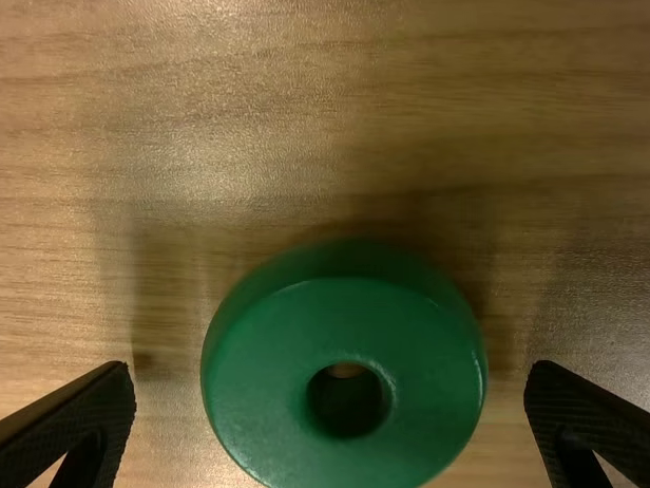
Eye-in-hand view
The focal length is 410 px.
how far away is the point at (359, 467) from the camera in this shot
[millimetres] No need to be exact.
83 millimeters
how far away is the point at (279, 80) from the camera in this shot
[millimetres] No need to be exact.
78 millimeters
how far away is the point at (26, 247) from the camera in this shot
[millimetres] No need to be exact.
89 millimeters
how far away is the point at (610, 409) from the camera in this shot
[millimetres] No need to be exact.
65 millimeters
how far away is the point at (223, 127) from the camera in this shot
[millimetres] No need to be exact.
81 millimeters
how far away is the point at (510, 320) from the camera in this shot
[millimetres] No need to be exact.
94 millimeters
